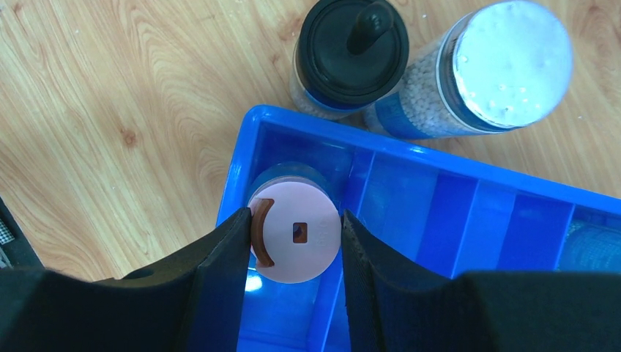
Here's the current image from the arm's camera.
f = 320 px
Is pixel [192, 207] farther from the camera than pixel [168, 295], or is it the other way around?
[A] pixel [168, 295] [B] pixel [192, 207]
B
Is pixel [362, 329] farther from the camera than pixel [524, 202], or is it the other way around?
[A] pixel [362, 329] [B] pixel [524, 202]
B
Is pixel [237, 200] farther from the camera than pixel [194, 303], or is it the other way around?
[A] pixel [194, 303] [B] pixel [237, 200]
B
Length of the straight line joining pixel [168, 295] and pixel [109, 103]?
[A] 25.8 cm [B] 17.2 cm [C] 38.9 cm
A
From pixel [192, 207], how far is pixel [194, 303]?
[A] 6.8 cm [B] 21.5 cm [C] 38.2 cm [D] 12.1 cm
B
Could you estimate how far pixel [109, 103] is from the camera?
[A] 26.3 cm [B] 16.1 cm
A
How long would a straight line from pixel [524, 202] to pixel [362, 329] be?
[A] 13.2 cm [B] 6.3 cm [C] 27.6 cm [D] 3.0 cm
C
